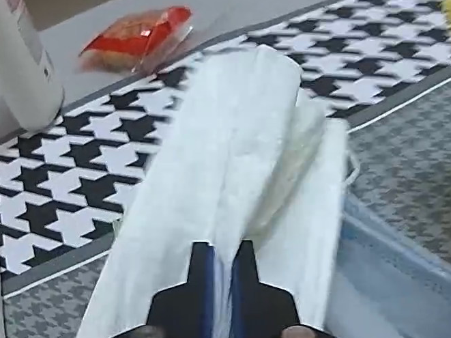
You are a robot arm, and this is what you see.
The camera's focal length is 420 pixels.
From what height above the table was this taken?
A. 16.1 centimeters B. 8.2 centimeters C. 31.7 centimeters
A
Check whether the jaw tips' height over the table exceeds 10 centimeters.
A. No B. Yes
A
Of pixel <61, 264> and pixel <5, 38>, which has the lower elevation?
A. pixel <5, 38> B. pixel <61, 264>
B
